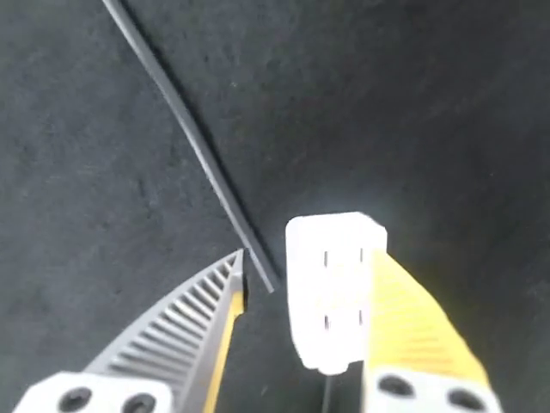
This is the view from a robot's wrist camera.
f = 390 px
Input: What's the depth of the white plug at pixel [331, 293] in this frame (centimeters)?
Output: It's roughly 12.2 centimeters from the lens.
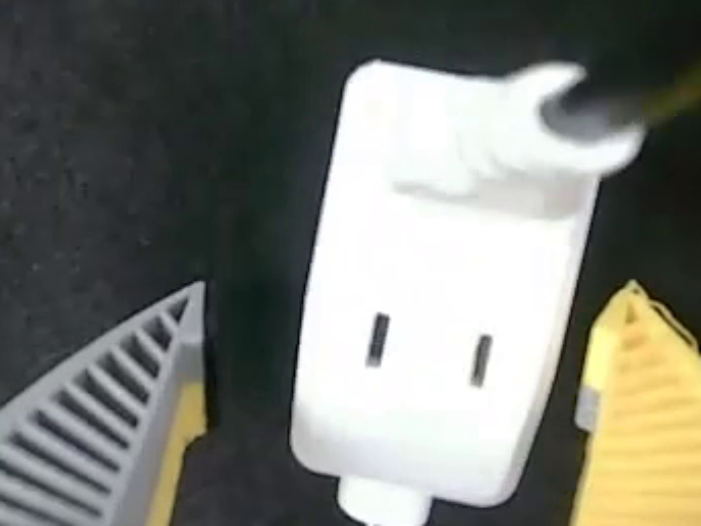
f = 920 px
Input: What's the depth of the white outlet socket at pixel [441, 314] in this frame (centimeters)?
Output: It's roughly 11.6 centimeters from the lens.
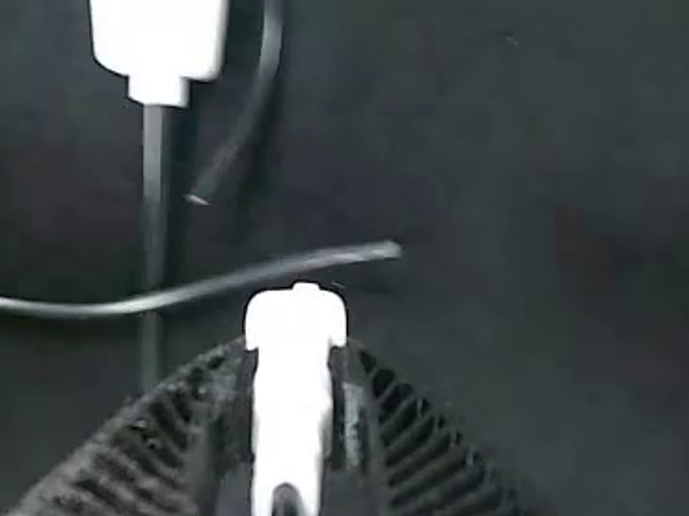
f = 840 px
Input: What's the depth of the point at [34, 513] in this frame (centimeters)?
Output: It's roughly 9.3 centimeters from the lens.
